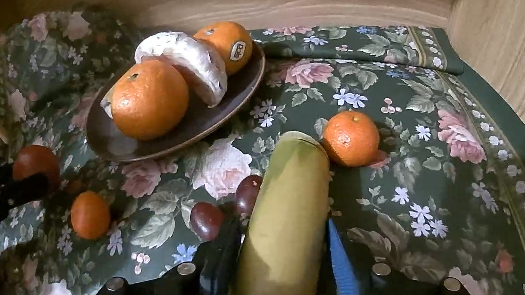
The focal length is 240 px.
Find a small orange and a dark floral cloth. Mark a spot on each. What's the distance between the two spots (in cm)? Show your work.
Small orange: pixel (351, 138), depth ≈ 13.5 cm
Dark floral cloth: pixel (449, 198), depth ≈ 12.3 cm
Difference in the image plane ≈ 7.3 cm
Depth difference = 13.5 − 12.3 = 1.2 cm
Total distance = √(difference in the image plane² + depth difference²) = √(7.3² + 1.2²) = 7.4 cm
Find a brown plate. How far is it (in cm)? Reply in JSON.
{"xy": [201, 120], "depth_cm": 17.1}
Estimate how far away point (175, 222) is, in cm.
13.0
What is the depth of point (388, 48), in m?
0.219
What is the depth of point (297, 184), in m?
0.110
